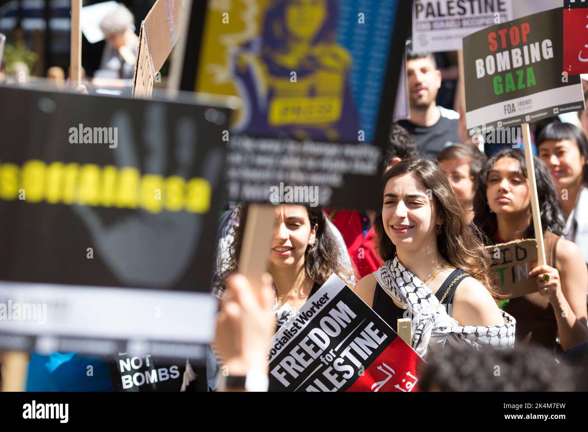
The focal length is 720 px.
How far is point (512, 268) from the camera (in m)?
3.320
